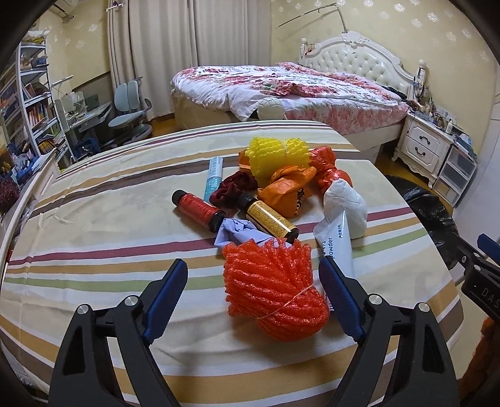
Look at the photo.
[request] Which direction, left or right, would you tug the white tube at (336, 241) to get it farther from the middle of the image?
(A) right
(B) left
[reply] A
[request] Counting pixel columns from the left edge, does the white paper ball come before the middle column?
(A) no
(B) yes
[reply] A
[request] Which direction, left or right, is a sideways-moving arm going if it passes over the red label at (198, 208) before the white paper ball?
(A) left
(B) right
[reply] B
